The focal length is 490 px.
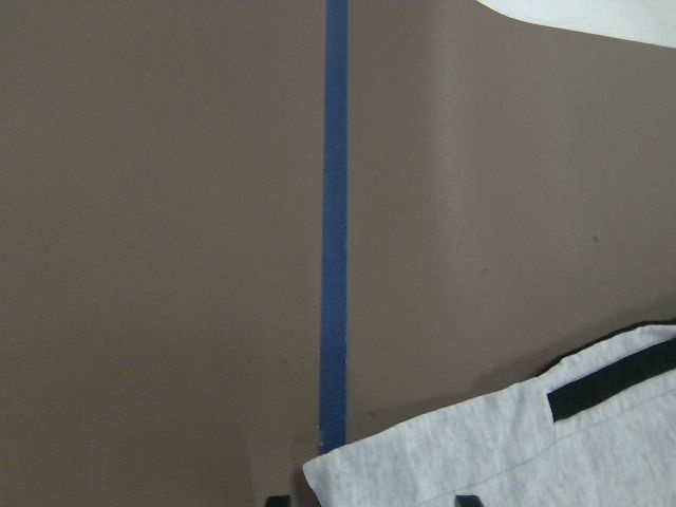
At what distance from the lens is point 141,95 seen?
198 millimetres

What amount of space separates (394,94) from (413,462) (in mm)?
154

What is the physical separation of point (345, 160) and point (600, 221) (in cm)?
12.2

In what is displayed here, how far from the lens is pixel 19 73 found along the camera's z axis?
191 millimetres

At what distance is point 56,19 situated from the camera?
0.200m

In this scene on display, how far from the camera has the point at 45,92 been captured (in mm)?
191

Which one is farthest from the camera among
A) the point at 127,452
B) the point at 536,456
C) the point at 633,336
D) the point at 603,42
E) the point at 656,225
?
the point at 603,42

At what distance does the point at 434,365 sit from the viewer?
192 millimetres

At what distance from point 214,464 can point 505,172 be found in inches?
6.68

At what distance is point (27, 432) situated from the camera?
159 mm

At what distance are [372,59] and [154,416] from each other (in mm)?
174

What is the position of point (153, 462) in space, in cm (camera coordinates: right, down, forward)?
(-6.2, 6.9, 16.4)

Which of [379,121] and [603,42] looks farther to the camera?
[603,42]

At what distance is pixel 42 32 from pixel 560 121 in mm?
232

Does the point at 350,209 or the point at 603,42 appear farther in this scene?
the point at 603,42

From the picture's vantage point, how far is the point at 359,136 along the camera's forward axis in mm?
213

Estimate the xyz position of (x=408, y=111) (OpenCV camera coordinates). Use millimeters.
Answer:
(31, -65, 221)

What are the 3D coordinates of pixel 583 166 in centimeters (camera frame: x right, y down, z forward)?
(11.6, -4.3, 23.3)

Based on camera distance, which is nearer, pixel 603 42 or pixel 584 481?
pixel 584 481

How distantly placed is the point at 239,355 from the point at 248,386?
11 mm

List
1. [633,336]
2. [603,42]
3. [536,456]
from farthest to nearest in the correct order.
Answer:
1. [603,42]
2. [633,336]
3. [536,456]

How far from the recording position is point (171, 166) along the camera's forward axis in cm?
19.3

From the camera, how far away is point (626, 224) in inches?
9.01
